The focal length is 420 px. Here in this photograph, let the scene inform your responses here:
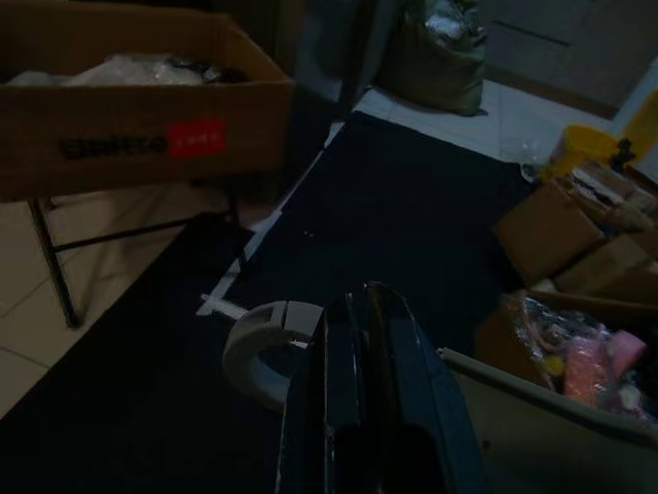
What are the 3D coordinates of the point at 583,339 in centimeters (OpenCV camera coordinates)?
(39.0, 14.9, 64.4)

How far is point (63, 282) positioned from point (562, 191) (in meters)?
1.22

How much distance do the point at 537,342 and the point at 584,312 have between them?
161 mm

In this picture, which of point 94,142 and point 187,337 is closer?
point 94,142

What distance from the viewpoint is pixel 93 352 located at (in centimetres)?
87.2

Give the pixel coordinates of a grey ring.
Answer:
(266,345)

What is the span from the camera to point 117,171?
655mm

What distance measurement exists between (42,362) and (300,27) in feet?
2.94

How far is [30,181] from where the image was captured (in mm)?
601

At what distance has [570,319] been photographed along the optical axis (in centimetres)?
69.0

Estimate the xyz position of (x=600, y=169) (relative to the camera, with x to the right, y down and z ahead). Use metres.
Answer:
(0.718, -0.193, 1.107)

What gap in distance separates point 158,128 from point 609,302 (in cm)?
83.5

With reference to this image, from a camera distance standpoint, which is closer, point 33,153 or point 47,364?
point 33,153

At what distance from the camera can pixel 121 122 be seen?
601 mm

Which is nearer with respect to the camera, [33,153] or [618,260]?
[33,153]

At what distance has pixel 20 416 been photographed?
76.7cm

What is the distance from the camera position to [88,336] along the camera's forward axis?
897 mm

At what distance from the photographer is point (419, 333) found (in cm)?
8.0
